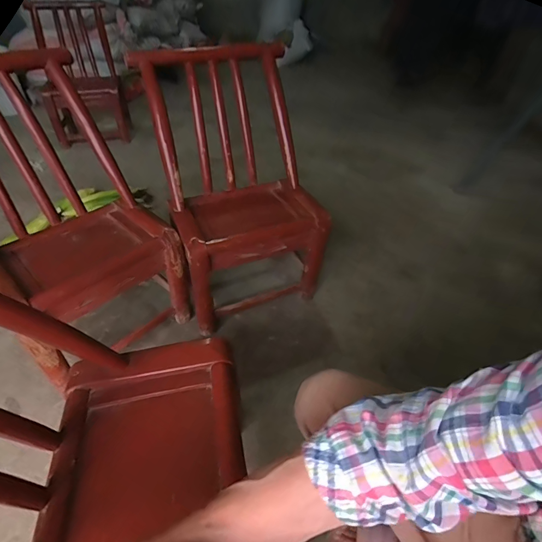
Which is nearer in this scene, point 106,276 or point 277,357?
point 106,276

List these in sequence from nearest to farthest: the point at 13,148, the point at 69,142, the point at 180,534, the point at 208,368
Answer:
the point at 180,534, the point at 208,368, the point at 13,148, the point at 69,142

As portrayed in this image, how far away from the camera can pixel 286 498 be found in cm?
27.9

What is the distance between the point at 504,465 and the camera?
198 mm

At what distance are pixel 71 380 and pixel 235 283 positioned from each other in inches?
26.17

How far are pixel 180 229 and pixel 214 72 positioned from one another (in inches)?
17.75

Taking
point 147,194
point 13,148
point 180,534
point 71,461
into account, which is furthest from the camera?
point 147,194

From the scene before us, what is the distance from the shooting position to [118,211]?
3.008 feet

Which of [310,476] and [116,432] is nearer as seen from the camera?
[310,476]

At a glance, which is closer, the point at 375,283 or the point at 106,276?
the point at 106,276

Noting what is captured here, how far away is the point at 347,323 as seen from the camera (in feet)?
3.266

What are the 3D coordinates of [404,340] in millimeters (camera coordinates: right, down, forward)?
(379, 198, 954)

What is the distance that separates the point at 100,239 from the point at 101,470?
0.574m

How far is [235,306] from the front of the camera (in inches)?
37.80

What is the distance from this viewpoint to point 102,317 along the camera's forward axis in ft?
3.224

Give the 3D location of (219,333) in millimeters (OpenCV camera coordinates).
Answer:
(-149, 180, 970)

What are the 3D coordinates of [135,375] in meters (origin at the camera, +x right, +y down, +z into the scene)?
(-0.213, 0.163, 0.528)

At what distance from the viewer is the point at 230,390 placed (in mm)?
529

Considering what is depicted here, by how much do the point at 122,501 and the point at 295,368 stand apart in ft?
1.784

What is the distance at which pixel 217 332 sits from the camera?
3.192 ft

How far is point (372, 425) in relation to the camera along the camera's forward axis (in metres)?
0.280

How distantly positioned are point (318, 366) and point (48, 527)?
0.650m

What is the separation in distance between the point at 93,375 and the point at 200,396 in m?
0.173
